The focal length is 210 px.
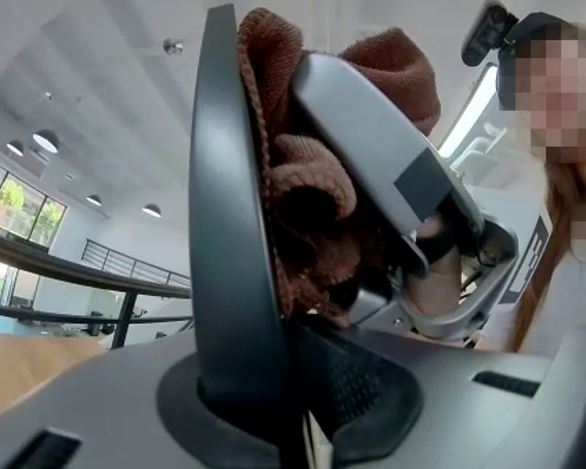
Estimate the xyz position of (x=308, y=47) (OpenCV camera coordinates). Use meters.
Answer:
(0.205, -2.092, 1.823)

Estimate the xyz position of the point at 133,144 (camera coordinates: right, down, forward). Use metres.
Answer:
(-4.094, -2.223, 4.212)

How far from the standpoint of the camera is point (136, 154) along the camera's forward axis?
455.5 cm

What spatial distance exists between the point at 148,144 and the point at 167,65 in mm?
2587

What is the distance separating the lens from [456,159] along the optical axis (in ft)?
7.05

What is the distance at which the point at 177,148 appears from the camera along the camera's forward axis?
4.37 metres

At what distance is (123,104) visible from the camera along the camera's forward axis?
3.03 meters

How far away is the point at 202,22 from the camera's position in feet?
5.56

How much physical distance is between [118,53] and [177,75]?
3.865 ft

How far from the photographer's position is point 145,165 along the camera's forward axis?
502.4cm

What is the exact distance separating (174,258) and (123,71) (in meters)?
5.21

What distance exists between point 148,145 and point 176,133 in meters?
1.15

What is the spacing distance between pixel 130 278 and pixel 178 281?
5737 millimetres

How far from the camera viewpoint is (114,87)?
262.5 centimetres

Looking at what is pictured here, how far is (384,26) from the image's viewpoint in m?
1.45

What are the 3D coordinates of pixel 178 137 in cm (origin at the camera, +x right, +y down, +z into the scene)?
(-255.6, -213.3, 399.0)

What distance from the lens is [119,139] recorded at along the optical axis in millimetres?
3996
